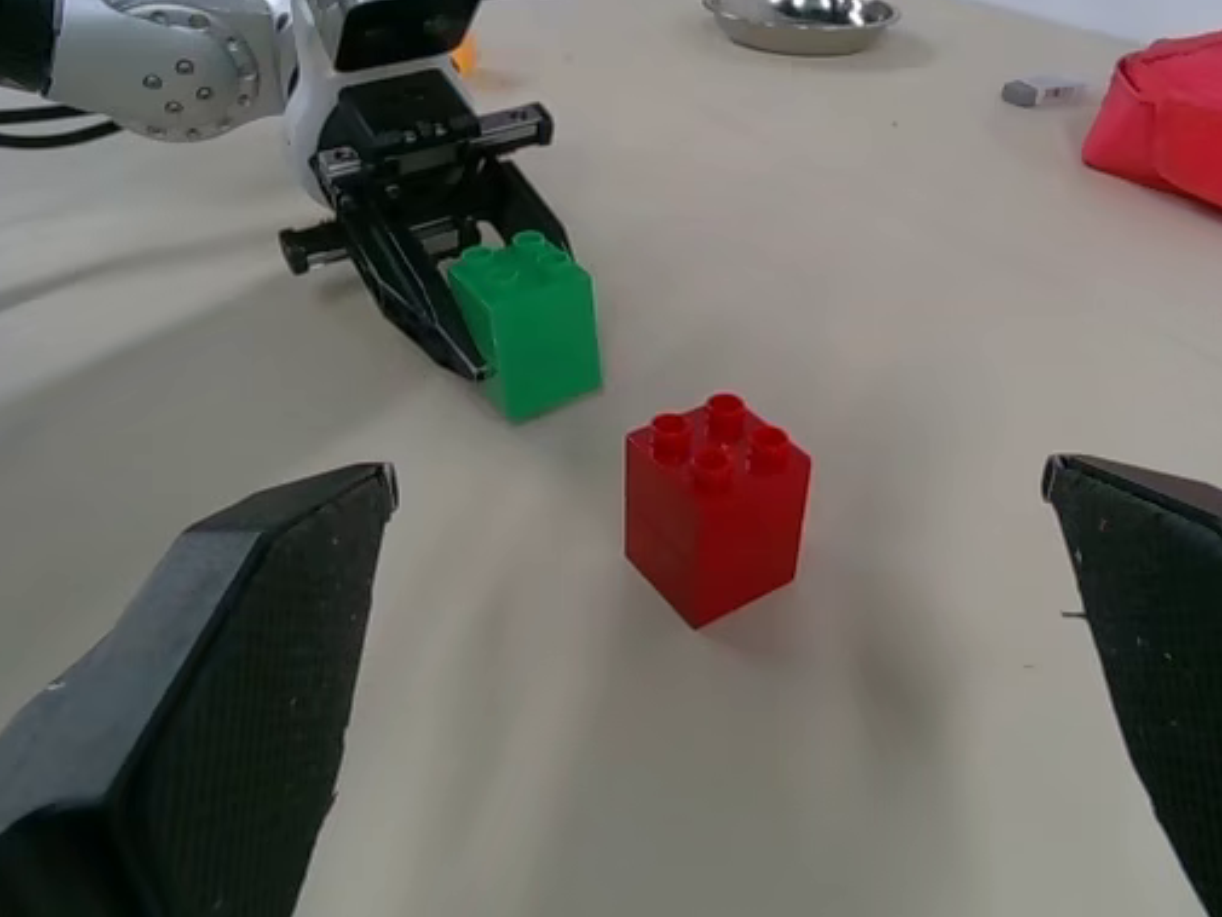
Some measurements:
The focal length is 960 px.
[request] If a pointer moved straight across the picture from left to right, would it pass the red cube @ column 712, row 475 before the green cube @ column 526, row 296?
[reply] no
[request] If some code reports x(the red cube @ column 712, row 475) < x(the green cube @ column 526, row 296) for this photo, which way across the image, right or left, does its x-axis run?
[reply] left
